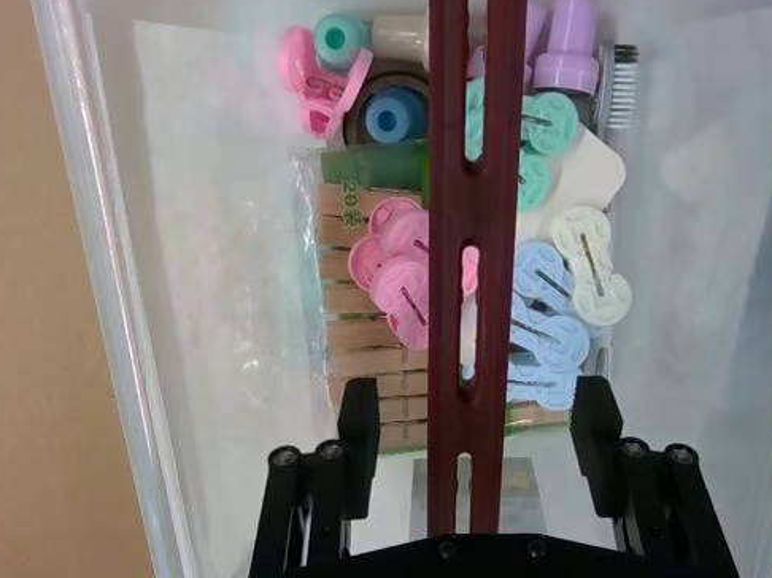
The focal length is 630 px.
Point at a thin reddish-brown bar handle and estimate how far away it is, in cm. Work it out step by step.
Pixel: (474, 194)
Edges: (431, 243), (513, 246)
Apparent span = √((513 - 431)² + (246 - 243)²) = 82 px
True span ≈ 1.9 cm
Distance = focal length · true span / apparent span = 630 · 1.9 / 82 = 14.6 cm
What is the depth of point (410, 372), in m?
0.301
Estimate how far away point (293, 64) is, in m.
0.257
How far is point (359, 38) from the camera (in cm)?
24.9
